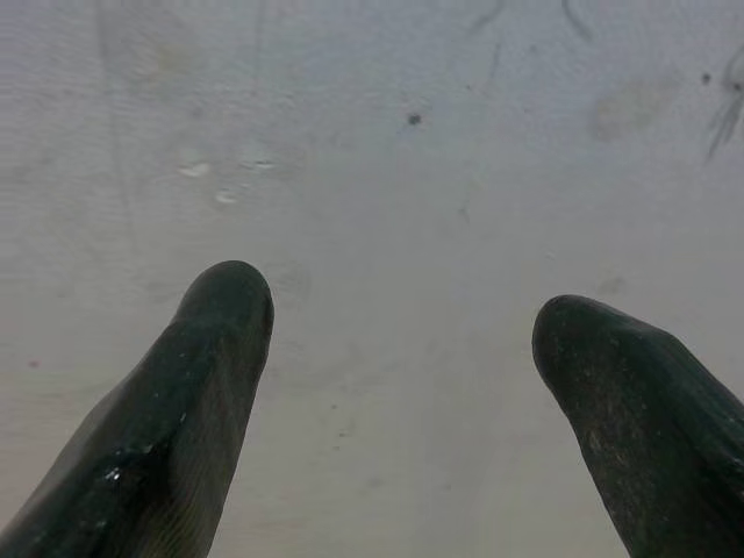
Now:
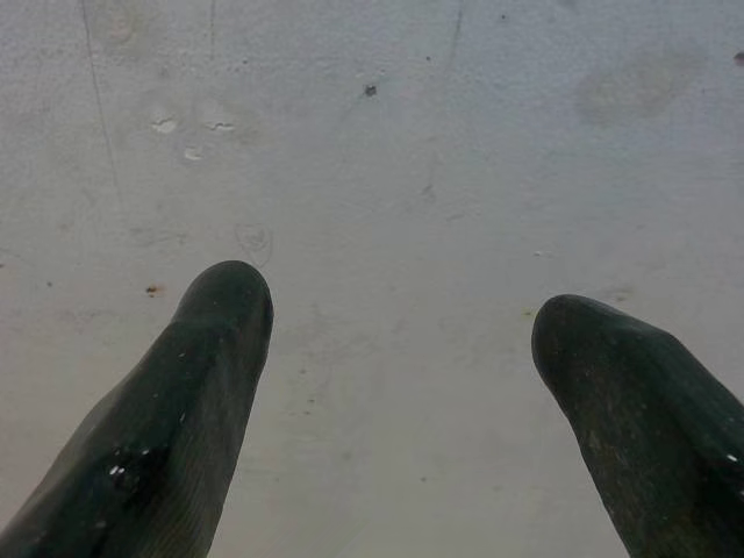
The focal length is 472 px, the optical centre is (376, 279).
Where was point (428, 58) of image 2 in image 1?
[468, 87]
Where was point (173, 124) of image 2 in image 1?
[205, 167]
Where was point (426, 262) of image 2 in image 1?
[457, 278]
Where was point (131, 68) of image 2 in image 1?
[159, 107]
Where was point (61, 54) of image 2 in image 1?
[70, 95]
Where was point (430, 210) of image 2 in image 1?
[464, 230]
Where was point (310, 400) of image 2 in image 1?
[340, 433]
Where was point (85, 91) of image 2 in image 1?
[99, 136]
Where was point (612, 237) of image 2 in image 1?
[610, 236]
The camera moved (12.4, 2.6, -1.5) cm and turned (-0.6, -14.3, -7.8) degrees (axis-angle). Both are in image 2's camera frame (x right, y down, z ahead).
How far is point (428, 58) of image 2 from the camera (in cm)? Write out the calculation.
Match in image 1: (468, 87)
Lens distortion: small
Without the rotation = (468, 87) rotated by (0.6, 14.3, 7.8) degrees = (629, 87)
Disparity in x = 629 - 428 = 201 px
Pixels from centre = 629 - 376 = 253 px
Depth = (focal length · move right - pixels from centre · move ahead) / disparity = (472 · 12.4 - 253 · (-1.5)) / 201 = (5852.8 - (-379.5)) / 201 = 6232.3 / 201 = 31.0 cm
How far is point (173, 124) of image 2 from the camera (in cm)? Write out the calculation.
Match in image 1: (205, 167)
Lens distortion: small
Without the rotation = (205, 167) rotated by (0.6, 14.3, 7.8) degrees = (345, 154)
Disparity in x = 345 - 173 = 172 px
Pixels from centre = 345 - 376 = -31 px
Depth = (focal length · move right - pixels from centre · move ahead) / disparity = (472 · 12.4 - (-31) · (-1.5)) / 172 = (5852.8 - 46.5) / 172 = 5806.3 / 172 = 33.8 cm
